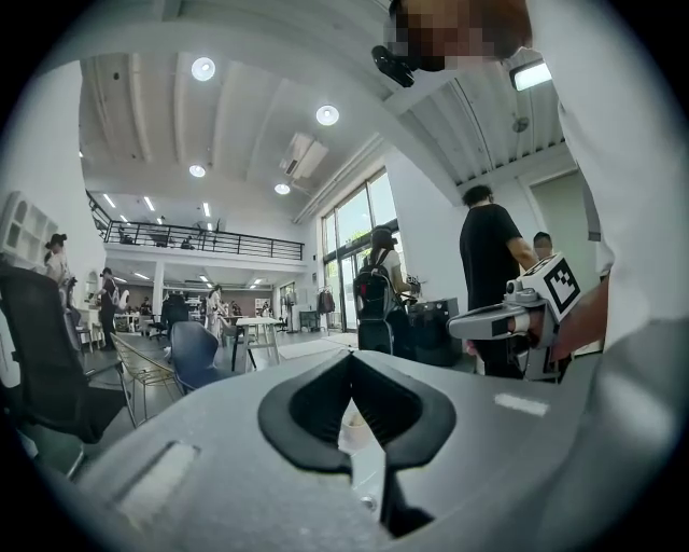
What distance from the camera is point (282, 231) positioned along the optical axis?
6.513 meters

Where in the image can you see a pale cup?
(352, 430)

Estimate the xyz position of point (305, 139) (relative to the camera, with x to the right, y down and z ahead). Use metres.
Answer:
(-1.106, -3.565, 3.593)

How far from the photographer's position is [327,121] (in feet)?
9.580

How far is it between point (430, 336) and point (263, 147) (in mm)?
6471

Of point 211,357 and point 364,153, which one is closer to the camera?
point 211,357

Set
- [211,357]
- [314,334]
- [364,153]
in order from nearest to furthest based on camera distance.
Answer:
1. [211,357]
2. [364,153]
3. [314,334]

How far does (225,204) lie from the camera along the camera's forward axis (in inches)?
209.37

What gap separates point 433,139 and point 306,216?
18.951ft

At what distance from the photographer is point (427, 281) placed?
2.704m

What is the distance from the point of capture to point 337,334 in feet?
14.940

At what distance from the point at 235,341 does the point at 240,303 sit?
606.4 cm

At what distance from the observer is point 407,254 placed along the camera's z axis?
308.0 cm

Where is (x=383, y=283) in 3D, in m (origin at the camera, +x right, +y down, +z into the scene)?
(0.284, 0.086, 1.201)

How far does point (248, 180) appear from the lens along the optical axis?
529.7 cm

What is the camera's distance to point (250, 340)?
2243 millimetres

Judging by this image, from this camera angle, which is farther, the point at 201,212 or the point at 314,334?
the point at 201,212

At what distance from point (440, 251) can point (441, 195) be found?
3.369ft
